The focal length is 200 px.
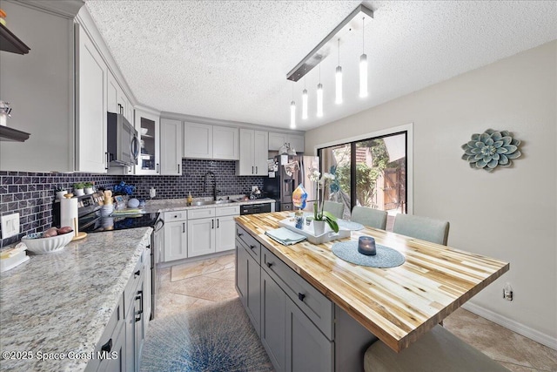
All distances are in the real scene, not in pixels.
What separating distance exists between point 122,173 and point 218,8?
7.00 feet

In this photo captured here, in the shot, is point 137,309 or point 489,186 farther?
point 489,186

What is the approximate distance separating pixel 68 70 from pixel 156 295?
216cm

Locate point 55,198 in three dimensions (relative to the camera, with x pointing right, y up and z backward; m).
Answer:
(-1.67, -0.09, -1.49)

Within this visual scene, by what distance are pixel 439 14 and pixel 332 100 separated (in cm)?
147

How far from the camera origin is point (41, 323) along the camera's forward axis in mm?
578

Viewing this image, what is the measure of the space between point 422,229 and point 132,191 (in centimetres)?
383

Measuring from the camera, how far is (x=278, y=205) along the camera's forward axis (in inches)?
153

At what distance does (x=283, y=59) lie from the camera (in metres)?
1.75

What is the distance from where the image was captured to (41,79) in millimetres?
1040

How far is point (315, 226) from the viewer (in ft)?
4.66

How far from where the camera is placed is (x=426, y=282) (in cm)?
89

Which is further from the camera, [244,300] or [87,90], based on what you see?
[244,300]

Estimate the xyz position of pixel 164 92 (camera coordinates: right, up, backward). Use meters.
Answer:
(-1.40, 1.14, -2.43)

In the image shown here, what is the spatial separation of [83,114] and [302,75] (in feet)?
5.58

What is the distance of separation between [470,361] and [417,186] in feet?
6.55

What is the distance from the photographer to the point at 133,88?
91.4 inches

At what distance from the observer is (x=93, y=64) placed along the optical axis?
136cm

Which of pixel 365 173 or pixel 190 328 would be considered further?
pixel 365 173

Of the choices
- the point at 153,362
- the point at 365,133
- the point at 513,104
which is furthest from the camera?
the point at 365,133

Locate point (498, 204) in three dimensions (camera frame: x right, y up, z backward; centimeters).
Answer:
(203, -17, -184)

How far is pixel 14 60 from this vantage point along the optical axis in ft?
3.25

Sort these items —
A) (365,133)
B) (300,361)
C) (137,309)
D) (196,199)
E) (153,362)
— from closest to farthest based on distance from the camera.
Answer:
(300,361)
(137,309)
(153,362)
(365,133)
(196,199)
